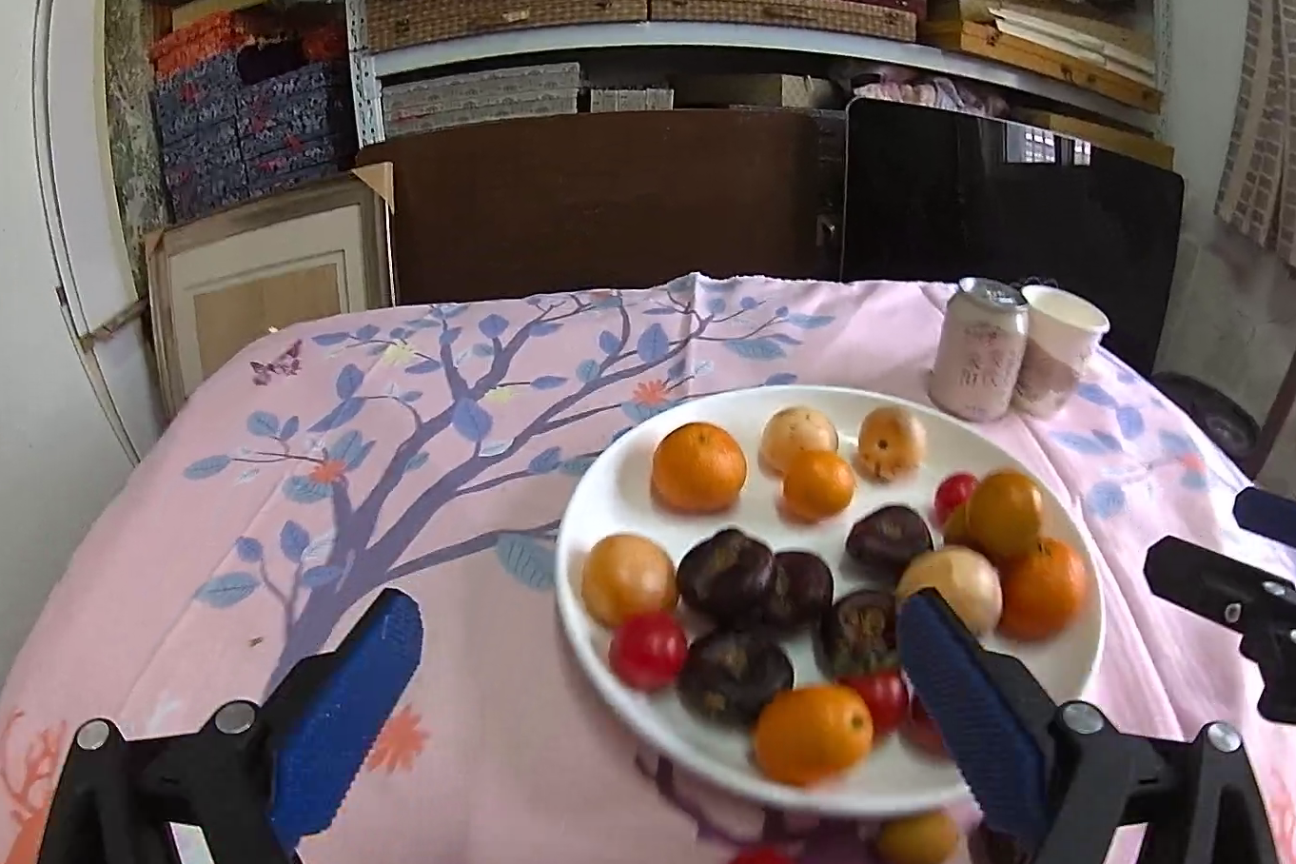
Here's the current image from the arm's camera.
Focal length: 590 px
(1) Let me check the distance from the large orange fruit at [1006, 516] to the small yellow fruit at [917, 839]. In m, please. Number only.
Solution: 0.133
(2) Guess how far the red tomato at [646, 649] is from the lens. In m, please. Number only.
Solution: 0.198
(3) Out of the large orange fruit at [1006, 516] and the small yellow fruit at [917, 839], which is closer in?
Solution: small yellow fruit
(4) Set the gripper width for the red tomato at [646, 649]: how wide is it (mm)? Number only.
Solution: 29
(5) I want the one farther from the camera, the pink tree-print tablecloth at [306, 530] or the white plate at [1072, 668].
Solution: pink tree-print tablecloth
